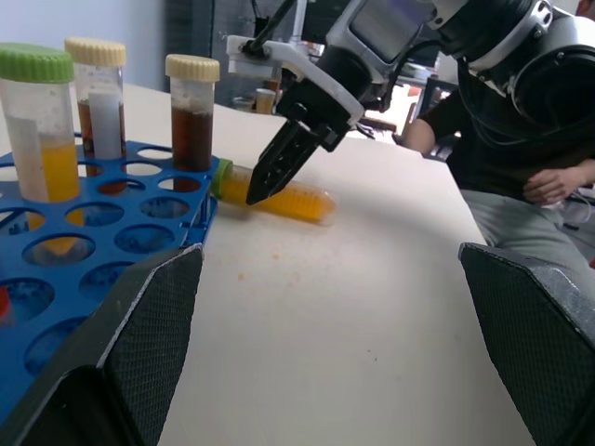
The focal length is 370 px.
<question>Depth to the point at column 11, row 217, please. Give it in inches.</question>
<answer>It's 7.5 inches away.</answer>
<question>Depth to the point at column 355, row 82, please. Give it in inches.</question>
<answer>It's 10.8 inches away.</answer>
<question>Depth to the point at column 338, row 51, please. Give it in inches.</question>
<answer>It's 10.6 inches away.</answer>
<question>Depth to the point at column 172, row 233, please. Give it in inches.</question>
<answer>It's 7.6 inches away.</answer>
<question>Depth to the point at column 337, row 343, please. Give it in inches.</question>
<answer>It's 8.1 inches away.</answer>
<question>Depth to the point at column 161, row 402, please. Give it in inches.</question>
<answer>It's 2.8 inches away.</answer>
